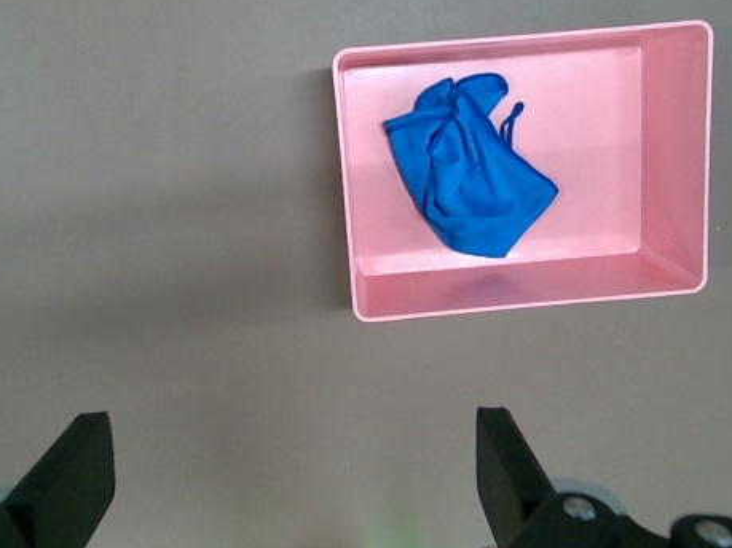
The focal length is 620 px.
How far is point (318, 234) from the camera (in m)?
0.644
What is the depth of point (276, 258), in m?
0.648
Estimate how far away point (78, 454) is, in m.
0.130
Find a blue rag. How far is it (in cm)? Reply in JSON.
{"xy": [476, 190], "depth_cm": 60.7}
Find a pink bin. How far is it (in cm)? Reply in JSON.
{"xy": [613, 126], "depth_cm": 62.6}
